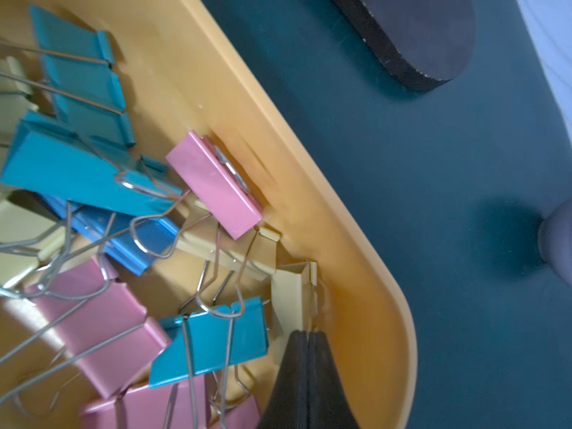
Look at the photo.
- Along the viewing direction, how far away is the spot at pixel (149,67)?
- roughly 0.131m
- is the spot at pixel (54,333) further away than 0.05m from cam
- yes
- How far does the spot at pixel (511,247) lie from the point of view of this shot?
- roughly 0.265m
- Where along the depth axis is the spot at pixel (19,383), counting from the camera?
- roughly 0.115m
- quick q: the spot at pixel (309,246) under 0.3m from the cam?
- yes
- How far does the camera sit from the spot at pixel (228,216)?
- roughly 0.128m
